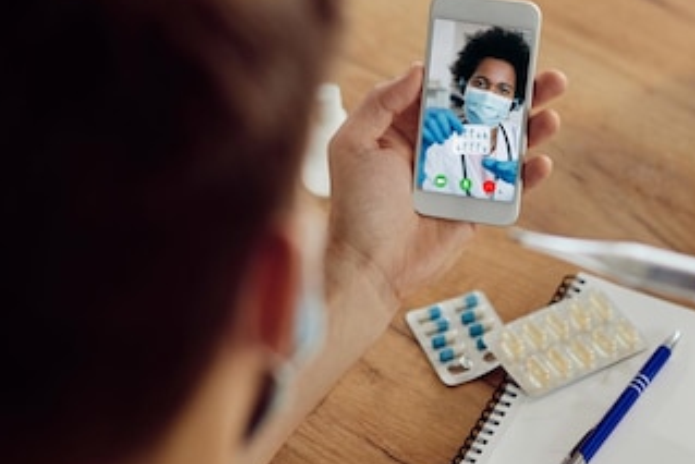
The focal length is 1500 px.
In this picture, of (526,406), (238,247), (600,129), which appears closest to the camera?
(238,247)

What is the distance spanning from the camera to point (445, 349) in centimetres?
105

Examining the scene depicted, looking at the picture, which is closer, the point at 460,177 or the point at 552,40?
the point at 460,177

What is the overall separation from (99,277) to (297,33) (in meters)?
0.11

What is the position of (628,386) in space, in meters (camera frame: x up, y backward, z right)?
(-0.11, -1.01, 0.19)

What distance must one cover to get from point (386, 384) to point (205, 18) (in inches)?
22.4

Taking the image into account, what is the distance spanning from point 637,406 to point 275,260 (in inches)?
19.4

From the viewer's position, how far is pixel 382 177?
3.62ft

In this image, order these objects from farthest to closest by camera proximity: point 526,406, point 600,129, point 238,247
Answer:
point 600,129, point 526,406, point 238,247

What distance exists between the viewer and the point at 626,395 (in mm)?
997

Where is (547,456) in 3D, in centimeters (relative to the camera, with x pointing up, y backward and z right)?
(-15, -98, 13)

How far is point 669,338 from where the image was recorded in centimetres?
104

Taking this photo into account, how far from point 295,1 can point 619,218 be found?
25.6 inches

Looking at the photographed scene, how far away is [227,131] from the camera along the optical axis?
51 centimetres

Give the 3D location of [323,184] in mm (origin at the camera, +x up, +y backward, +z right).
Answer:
(38, -1199, -19)

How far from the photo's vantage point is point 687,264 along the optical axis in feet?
3.25

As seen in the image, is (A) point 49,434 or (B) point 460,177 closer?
(A) point 49,434

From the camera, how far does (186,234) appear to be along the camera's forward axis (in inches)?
20.4

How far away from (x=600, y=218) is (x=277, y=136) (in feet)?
2.13

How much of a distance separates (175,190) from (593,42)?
2.77ft

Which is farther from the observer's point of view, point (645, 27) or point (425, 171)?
point (645, 27)

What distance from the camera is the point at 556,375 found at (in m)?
1.02

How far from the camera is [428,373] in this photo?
3.44ft
